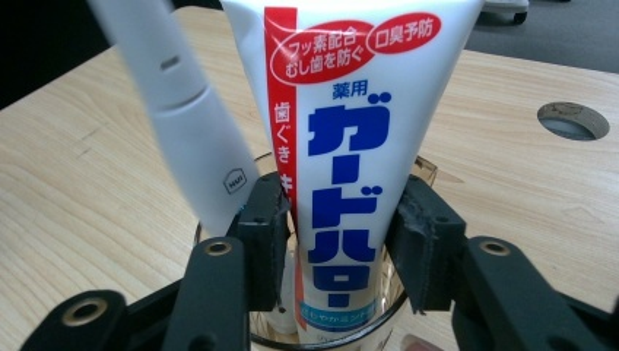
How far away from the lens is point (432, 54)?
6.0 centimetres

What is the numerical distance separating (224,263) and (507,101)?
1.010 feet

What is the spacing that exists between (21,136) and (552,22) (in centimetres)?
185.3

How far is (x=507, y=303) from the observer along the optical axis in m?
0.052

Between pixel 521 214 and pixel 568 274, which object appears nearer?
pixel 568 274

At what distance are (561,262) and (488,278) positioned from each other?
0.584 feet

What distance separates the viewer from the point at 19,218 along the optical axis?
0.256m

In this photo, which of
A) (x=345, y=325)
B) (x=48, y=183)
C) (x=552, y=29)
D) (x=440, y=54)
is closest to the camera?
(x=440, y=54)

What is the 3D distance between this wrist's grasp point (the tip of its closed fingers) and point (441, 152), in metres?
0.174

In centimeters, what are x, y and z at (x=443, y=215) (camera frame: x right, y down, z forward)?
(3.1, 0.9, 7.4)

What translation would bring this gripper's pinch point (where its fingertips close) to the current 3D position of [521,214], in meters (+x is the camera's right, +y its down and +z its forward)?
(0.134, 0.020, 0.099)

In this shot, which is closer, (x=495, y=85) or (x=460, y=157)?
(x=460, y=157)

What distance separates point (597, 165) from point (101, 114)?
452 mm

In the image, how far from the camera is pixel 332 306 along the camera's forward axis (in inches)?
3.78

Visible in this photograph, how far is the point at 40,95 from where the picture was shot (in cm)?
38.0

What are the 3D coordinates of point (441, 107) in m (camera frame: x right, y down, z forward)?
(0.122, -0.062, 0.290)

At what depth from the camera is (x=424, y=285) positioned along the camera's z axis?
0.075 m

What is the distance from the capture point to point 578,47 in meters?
1.255

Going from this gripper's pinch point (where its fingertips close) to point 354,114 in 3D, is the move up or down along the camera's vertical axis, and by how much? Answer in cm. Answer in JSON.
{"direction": "up", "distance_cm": 1.9}

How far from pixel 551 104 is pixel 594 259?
0.492ft

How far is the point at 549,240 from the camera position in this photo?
19.8 cm

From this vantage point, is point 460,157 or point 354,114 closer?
point 354,114

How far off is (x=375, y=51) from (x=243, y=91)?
29.9cm

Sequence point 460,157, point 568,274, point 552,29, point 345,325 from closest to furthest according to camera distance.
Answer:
point 345,325
point 568,274
point 460,157
point 552,29

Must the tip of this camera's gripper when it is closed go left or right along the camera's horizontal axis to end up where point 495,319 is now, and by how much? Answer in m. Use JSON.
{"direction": "right", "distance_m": 0.023}

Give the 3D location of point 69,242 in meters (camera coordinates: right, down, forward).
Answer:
(-0.180, 0.050, 0.236)

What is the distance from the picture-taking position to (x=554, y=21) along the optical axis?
1.398 meters
